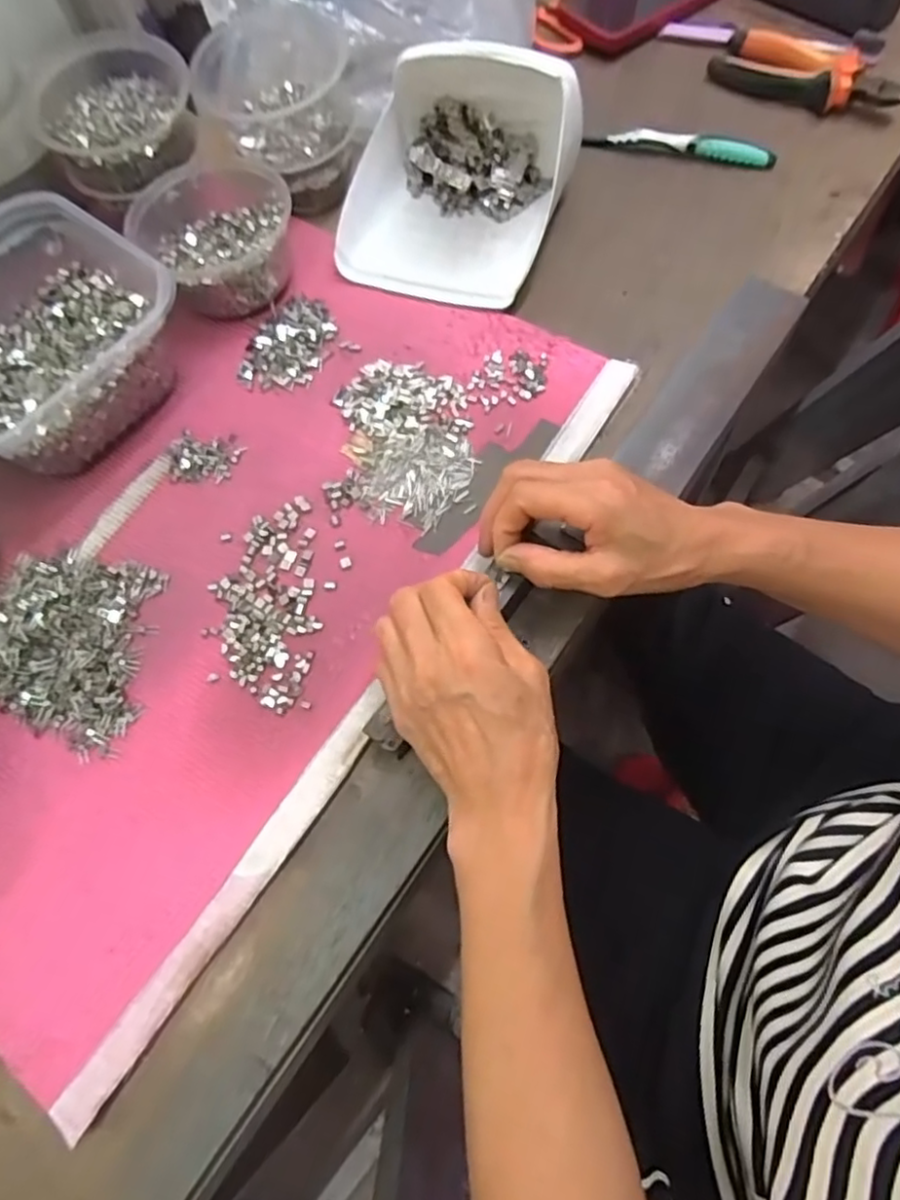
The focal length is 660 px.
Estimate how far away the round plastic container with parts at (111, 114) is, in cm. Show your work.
Endpoints: (111, 30), (111, 196)
Physical size ≈ 12.4 cm
Size in pixels = 196 - 30 = 166 px
Distance from the camera = focal length · physical size / size in pixels = 660 · 12.4 / 166 = 49.3 cm
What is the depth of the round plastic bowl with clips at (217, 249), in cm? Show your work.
Endpoints: (123, 233), (288, 233)
Physical size ≈ 12.2 cm
Size in pixels = 288 - 123 = 165 px
Distance from the camera = focal length · physical size / size in pixels = 660 · 12.2 / 165 = 48.8 cm
